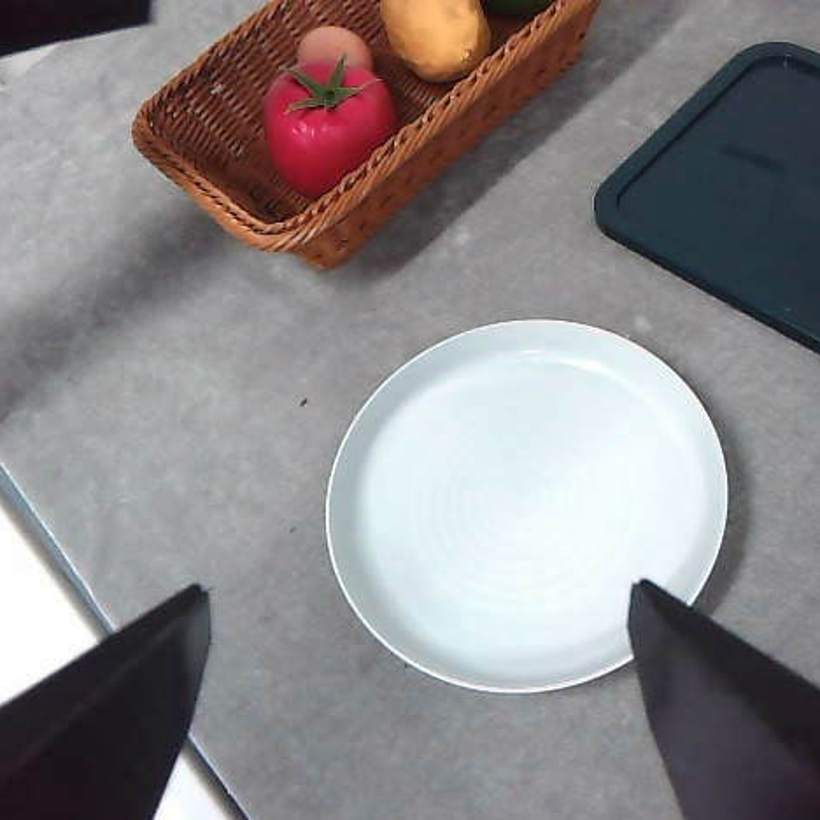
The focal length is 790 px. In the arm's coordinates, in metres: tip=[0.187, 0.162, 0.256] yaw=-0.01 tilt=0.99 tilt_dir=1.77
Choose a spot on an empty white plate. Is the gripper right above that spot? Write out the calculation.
Empty white plate: at (528, 500)
Going straight down, the gripper lands at: (597, 814)
Gap right in the image ≈ -0.015 m
Gap up in the image ≈ 0.133 m
Image right, in the arm's axes = (cos(yaw), sin(yaw)) = (cos(-0.01), sin(-0.01)) = (1.000, -0.010)
Image up, in the arm's axes = (-sin(yaw), cos(yaw)) = (0.010, 1.000)
Move = gap right × image right + gap up × image up = -0.015 × (1.000, -0.010) + 0.133 × (0.010, 1.000) = (-0.014, 0.133) m
New position = tip + move = (0.187, 0.162) + (-0.014, 0.133) = (0.173, 0.295) m
Length of the move = √((-0.014)² + 0.133²) = 0.134 m
Lined up (within 0.02 m)? 0.134 ≥ 0.02, so no
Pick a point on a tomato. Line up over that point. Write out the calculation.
Tomato: at (330, 123)
Going straight down, the gripper lands at: (597, 814)
Gap right in the image ≈ -0.104 m
Gap up in the image ≈ 0.361 m
Image right, in the arm's axes = (cos(yaw), sin(yaw)) = (cos(-0.01), sin(-0.01)) = (1.000, -0.010)
Image up, in the arm's axes = (-sin(yaw), cos(yaw)) = (0.010, 1.000)
Move = gap right × image right + gap up × image up = -0.104 × (1.000, -0.010) + 0.361 × (0.010, 1.000) = (-0.100, 0.362) m
New position = tip + move = (0.187, 0.162) + (-0.100, 0.362) = (0.087, 0.524) m
Length of the move = √((-0.100)² + 0.362²) = 0.376 m
Lined up already (within 0.02 m)? 0.376 ≥ 0.02, so no
